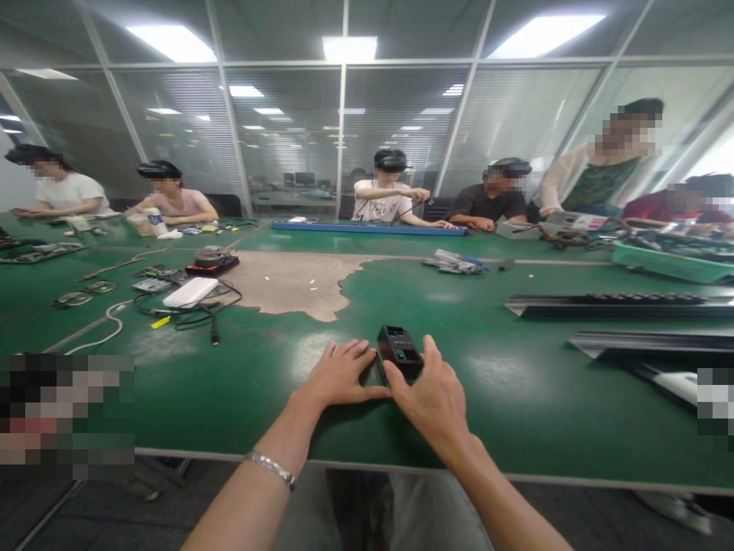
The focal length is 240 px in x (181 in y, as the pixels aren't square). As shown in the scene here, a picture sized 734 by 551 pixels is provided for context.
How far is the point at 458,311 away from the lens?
66.9 cm

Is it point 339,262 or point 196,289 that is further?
point 339,262

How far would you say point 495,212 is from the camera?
218.0cm

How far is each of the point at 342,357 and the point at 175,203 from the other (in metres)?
2.192

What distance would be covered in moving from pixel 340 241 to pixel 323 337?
8.525 ft

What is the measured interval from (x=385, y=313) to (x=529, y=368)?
0.999 feet

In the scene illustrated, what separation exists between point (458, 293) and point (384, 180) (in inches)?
49.96

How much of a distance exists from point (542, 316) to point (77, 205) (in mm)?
3544

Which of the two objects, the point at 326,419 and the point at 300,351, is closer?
the point at 326,419

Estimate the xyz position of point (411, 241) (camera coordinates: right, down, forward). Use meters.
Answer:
(0.261, -0.283, 1.538)

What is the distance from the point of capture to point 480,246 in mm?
1642

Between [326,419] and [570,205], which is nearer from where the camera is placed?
[326,419]

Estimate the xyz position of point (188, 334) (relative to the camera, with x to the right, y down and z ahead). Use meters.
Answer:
(-0.387, 0.168, 0.459)

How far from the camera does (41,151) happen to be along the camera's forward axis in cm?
149.2

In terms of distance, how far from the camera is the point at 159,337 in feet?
1.450

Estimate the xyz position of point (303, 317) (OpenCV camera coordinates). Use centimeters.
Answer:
(-15.8, 13.6, 56.1)

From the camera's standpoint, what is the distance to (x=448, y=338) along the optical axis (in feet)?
1.818

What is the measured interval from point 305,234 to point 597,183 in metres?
2.073

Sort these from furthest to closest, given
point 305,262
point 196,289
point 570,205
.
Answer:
point 570,205 → point 305,262 → point 196,289

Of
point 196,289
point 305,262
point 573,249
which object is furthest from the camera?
point 573,249

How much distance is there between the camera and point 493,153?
7.334m

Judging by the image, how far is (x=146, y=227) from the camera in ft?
3.764

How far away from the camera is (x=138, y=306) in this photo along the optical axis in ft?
1.724
